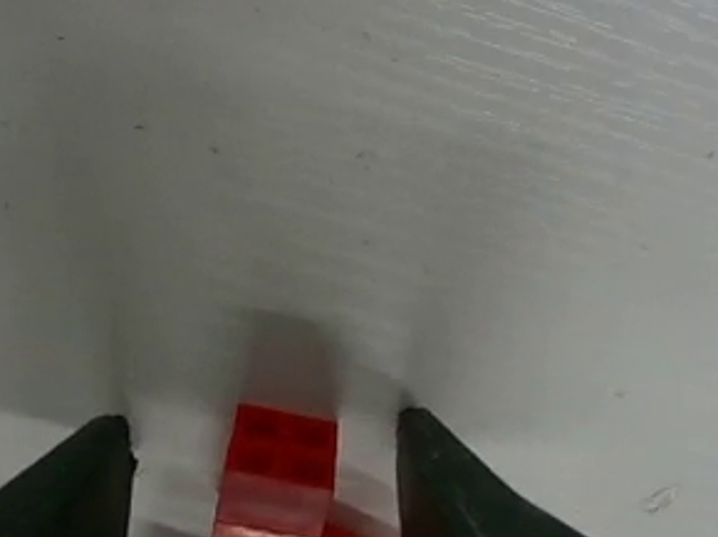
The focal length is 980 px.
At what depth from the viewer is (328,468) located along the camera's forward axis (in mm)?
145

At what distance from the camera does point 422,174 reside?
131mm

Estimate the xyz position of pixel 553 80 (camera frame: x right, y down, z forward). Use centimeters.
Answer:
(2.4, -2.3, 12.5)

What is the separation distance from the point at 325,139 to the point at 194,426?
5.2 centimetres

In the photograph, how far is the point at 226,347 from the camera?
14.4cm

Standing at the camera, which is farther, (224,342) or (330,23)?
(224,342)

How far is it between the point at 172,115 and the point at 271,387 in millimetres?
44

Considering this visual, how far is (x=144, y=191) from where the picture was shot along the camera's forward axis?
13.2 cm

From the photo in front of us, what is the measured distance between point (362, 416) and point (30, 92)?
6.7 centimetres

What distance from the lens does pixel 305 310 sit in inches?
5.54

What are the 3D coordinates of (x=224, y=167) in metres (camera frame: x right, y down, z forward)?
(-0.018, -0.013, 0.130)

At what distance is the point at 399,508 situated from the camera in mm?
144

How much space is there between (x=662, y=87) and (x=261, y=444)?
0.243 feet

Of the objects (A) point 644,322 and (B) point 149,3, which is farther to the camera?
(A) point 644,322

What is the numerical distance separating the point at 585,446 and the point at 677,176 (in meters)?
0.045

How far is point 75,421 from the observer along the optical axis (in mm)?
151

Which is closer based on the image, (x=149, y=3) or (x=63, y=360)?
(x=149, y=3)

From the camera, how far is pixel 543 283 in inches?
5.44

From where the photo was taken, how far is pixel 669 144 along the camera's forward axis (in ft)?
0.422

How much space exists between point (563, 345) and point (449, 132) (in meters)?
0.037

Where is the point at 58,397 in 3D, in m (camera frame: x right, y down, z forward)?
(-0.047, 0.020, 0.148)
